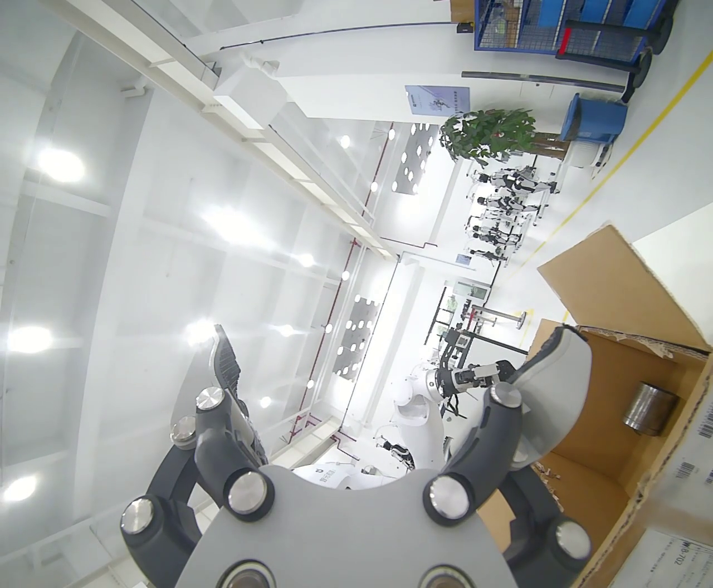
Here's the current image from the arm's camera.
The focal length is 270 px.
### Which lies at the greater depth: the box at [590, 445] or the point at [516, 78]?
The point at [516, 78].

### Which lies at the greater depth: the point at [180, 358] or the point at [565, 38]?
The point at [180, 358].

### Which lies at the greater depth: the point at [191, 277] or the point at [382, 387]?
The point at [382, 387].

